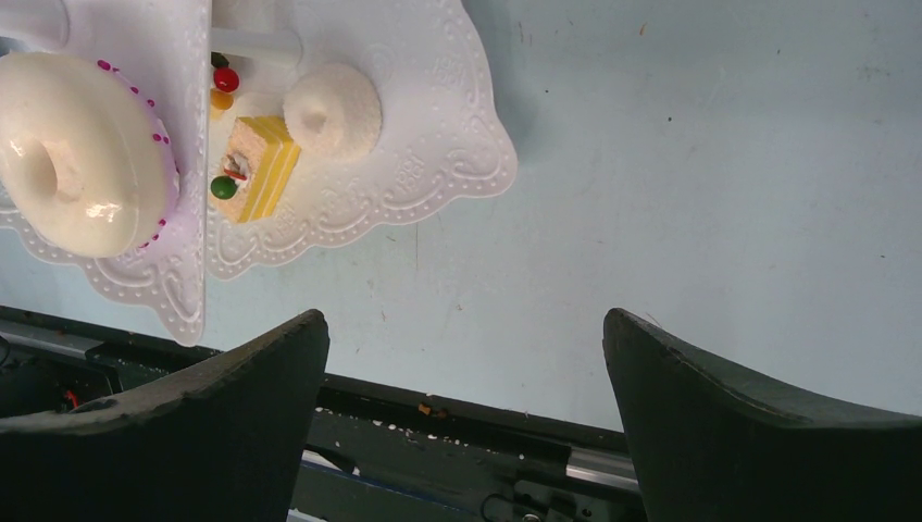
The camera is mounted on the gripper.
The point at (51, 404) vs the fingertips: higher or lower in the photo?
lower
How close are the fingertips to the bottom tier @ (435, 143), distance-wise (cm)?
15
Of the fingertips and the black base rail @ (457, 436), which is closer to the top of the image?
the fingertips
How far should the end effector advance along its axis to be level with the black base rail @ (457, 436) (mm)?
35
